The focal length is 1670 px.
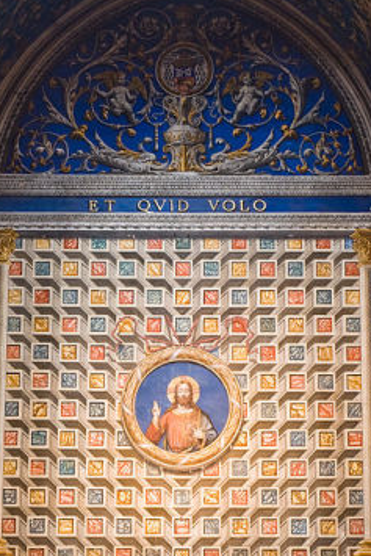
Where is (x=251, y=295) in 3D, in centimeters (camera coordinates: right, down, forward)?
(94, 25, 2390)

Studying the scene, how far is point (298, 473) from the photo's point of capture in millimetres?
23266

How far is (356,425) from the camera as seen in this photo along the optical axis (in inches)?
917

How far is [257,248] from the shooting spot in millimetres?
23992

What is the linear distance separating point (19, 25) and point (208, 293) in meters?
4.63

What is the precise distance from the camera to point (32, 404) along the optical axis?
77.0 feet

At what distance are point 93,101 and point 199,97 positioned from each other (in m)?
1.57

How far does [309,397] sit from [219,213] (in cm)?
292

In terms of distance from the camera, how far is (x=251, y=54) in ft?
81.4

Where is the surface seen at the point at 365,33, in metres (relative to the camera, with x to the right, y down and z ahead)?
(2.47, -3.35, 22.98)

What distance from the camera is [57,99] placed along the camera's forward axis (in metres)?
24.7

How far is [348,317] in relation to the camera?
23.7 meters

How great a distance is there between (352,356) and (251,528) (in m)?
2.82

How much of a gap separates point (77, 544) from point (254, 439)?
2.87 metres

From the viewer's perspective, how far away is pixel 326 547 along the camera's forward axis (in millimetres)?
22881

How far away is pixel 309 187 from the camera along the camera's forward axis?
2403cm

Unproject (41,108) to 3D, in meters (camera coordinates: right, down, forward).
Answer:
(-2.12, -2.49, 24.65)

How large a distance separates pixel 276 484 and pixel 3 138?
6.37 meters
